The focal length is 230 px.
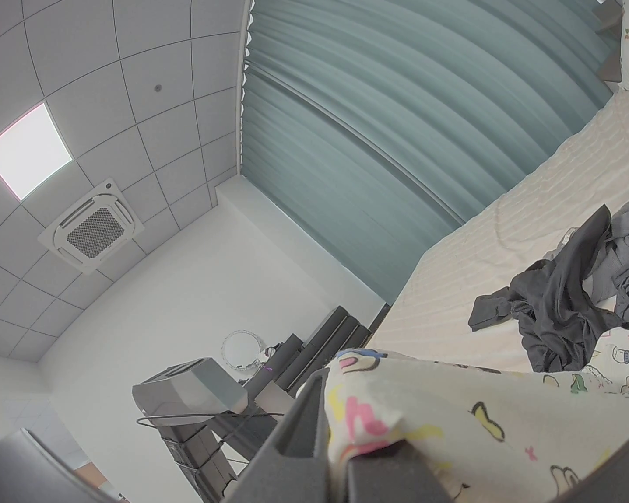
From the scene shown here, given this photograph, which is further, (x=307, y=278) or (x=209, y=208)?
(x=209, y=208)

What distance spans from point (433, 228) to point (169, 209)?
3.062m

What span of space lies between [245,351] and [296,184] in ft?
6.953

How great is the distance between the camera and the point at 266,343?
2722 mm

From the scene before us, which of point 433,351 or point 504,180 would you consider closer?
point 433,351

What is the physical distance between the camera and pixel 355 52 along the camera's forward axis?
4.069 feet

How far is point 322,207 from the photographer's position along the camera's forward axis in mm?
2570

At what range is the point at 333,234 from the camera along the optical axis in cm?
277.0

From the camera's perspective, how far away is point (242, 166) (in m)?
3.175

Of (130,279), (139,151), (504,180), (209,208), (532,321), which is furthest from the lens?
(209,208)

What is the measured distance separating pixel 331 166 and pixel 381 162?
1.814 ft

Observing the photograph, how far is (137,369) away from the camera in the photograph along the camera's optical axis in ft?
7.337

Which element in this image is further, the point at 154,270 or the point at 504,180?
the point at 154,270

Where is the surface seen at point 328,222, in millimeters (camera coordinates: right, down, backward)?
(171, -340, -2678)

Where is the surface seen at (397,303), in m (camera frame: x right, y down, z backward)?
(0.530, 0.333, -1.372)

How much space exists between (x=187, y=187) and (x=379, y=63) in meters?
2.570

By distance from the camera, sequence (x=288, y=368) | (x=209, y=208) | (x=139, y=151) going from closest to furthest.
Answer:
(x=139, y=151) < (x=288, y=368) < (x=209, y=208)

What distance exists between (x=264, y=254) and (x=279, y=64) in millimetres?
2333

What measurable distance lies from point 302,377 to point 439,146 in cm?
248.9

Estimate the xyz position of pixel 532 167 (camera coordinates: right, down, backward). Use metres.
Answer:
(1.296, -0.512, -0.948)

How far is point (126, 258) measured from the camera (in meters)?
2.535

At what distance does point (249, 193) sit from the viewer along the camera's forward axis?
10.535 feet

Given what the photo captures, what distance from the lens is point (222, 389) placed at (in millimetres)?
220
